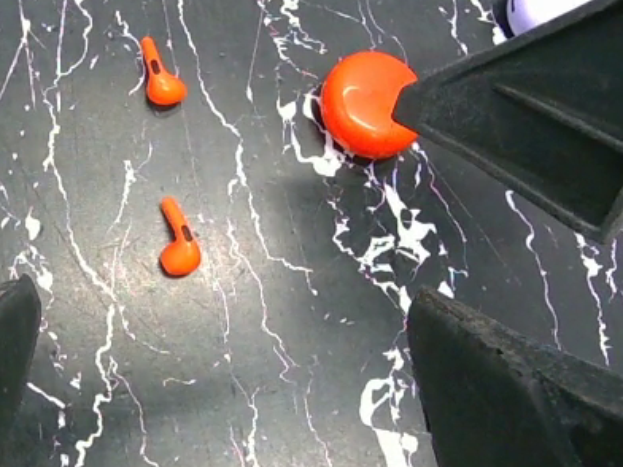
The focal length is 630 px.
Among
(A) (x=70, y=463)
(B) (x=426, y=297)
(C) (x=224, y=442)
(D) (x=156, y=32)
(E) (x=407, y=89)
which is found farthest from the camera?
(D) (x=156, y=32)

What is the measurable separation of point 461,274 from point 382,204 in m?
0.050

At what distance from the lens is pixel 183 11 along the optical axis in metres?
0.279

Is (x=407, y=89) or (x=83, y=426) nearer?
(x=407, y=89)

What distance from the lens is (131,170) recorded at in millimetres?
257

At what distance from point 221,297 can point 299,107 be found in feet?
0.315

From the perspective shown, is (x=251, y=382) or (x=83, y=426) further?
(x=251, y=382)

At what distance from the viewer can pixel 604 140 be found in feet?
0.558

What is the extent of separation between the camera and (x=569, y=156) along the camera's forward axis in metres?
0.182

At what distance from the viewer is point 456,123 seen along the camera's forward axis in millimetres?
201

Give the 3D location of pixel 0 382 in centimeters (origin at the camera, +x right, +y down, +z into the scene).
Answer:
(-6.2, 3.0, 11.9)

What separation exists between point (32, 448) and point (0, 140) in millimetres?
123

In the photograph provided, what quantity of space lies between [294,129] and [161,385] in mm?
128

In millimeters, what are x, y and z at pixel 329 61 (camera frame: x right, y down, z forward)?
(8, -83, 300)

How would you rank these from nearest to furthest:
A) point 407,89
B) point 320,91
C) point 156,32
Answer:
point 407,89, point 156,32, point 320,91

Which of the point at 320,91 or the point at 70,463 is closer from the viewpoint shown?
the point at 70,463

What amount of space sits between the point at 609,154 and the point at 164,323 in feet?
0.551

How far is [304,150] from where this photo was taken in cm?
28.7

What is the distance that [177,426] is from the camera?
245mm

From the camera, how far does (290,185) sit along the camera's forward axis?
0.281m

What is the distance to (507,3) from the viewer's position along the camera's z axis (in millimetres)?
344

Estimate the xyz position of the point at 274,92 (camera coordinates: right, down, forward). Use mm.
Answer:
(-18, -65, 287)

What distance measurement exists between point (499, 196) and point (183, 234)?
0.161 metres
